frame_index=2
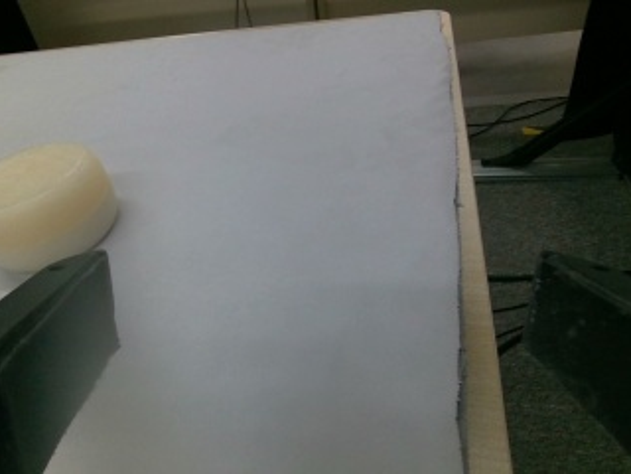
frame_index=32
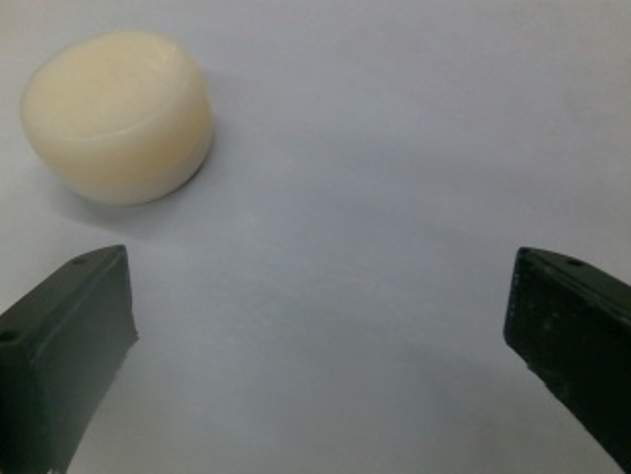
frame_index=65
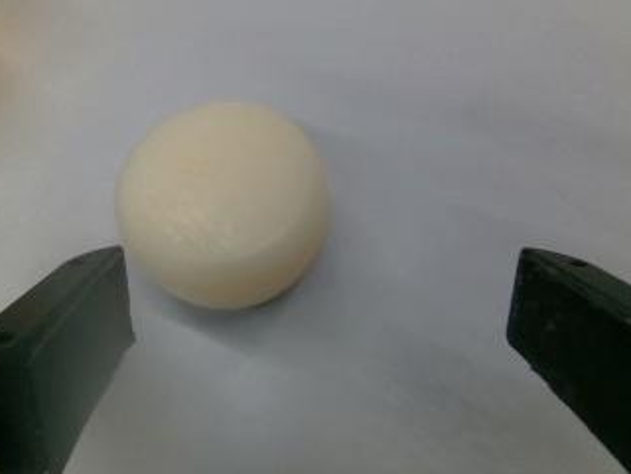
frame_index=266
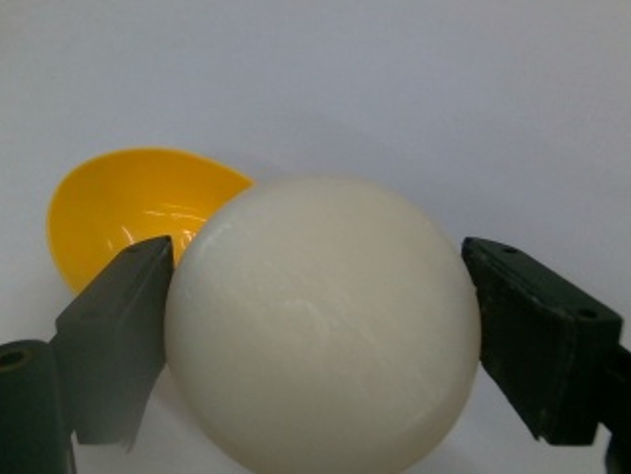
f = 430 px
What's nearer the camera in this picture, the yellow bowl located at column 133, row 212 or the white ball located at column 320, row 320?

Pretty sure it's the white ball.

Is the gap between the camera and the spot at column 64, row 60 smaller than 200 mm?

Nope.

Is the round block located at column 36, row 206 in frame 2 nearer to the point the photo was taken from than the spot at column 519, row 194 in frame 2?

Yep.

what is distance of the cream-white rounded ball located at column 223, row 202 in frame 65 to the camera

124 mm.

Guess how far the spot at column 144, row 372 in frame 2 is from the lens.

145 mm or so.

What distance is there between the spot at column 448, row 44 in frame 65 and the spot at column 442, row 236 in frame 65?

92 mm or so.

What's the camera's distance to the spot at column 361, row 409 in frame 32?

I'd say 128 mm.

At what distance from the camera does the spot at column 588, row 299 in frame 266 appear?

Estimated at 74 mm.

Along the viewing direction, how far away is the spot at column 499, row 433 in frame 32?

125 mm, roughly.

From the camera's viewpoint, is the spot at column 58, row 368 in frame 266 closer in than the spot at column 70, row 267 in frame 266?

Yep.

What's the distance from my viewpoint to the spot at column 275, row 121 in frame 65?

It's roughly 136 mm from the lens.

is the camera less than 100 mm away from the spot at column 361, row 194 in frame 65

Nope.

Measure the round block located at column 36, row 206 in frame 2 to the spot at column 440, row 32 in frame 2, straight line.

Estimated: 312 mm.

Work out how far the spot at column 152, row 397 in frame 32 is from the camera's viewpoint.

Maybe 129 mm.

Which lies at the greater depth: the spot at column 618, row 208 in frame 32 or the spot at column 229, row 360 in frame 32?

The spot at column 618, row 208 in frame 32, it's more distant.

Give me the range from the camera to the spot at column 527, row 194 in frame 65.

It's about 163 mm away.

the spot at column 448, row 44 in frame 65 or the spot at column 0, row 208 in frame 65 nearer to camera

Should be the spot at column 0, row 208 in frame 65.

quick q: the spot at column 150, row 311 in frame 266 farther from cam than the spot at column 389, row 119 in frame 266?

Nope.

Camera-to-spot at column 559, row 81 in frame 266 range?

Looks like 257 mm.

